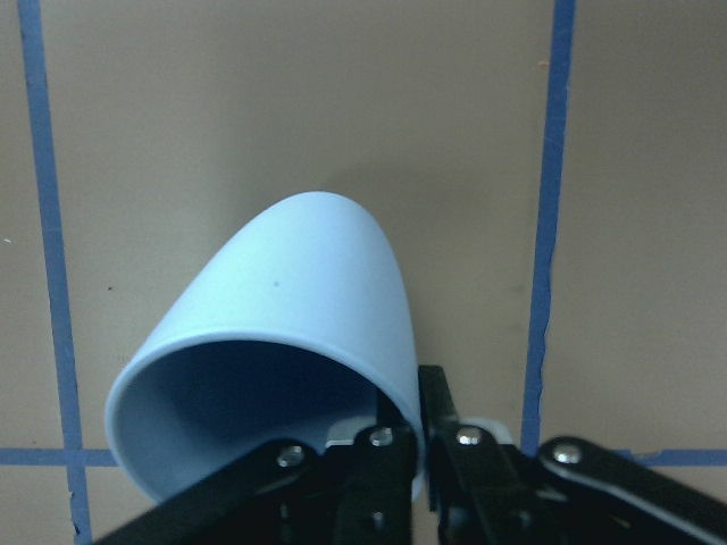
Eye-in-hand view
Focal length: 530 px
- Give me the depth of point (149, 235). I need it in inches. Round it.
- 10 inches.
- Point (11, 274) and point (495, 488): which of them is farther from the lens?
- Point (11, 274).
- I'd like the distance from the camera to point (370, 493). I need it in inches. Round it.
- 4 inches.
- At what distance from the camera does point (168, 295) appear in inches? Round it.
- 10 inches.
